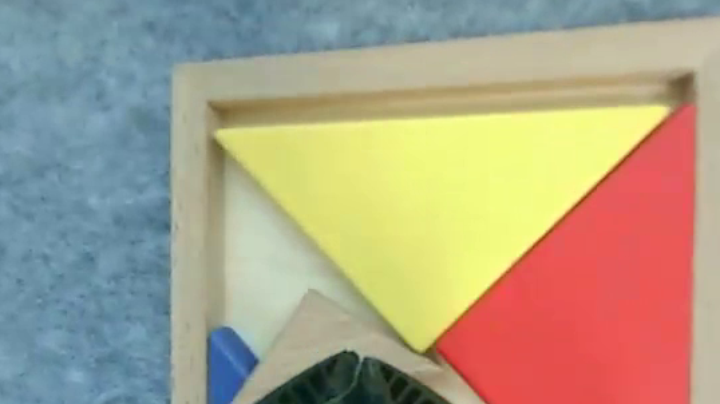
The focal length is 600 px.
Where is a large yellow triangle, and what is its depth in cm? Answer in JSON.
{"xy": [443, 198], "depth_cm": 12.5}
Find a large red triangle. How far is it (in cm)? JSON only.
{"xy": [597, 336], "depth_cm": 11.7}
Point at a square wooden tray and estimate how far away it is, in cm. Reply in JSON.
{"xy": [461, 59], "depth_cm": 12.4}
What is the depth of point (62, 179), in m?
0.158
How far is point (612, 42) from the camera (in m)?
0.117
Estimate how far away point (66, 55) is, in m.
0.157
